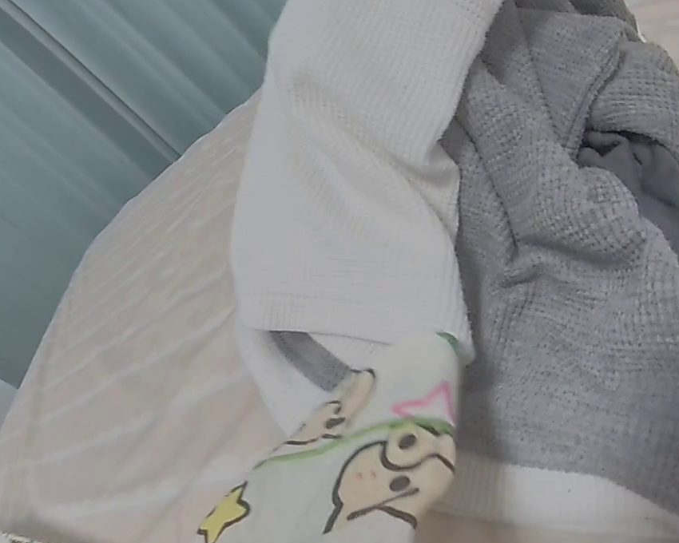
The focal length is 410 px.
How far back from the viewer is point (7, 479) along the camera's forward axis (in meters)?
0.417

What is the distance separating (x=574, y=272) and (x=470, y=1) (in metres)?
0.105

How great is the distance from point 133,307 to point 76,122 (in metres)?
0.970

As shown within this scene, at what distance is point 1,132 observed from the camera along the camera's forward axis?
42.45 inches

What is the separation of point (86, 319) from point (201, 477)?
0.546 metres

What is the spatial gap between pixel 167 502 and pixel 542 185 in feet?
0.866

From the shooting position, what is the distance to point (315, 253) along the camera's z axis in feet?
0.566

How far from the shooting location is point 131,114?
3.786 feet

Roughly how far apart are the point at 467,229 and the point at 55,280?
1.758 meters

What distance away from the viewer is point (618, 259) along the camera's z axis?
109 millimetres

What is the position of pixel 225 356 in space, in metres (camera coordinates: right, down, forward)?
(-0.084, 0.063, 0.296)

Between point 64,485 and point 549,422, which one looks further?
point 64,485

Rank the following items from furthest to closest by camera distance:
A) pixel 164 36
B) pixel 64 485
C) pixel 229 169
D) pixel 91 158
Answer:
pixel 91 158 → pixel 164 36 → pixel 229 169 → pixel 64 485

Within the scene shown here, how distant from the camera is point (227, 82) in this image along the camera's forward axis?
114.6 cm

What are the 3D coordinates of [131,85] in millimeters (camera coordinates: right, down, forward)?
(-588, -569, 1094)

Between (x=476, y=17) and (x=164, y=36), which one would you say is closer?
(x=476, y=17)

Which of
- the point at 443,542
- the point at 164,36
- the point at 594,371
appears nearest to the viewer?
the point at 594,371

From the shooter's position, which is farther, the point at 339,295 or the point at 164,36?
the point at 164,36

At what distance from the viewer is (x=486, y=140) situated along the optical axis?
0.490 feet

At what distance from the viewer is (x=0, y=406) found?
1.591 m

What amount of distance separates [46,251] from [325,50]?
5.378ft

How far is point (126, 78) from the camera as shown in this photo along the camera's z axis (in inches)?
42.51

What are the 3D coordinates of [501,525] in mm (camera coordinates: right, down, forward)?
(60, 86, 126)
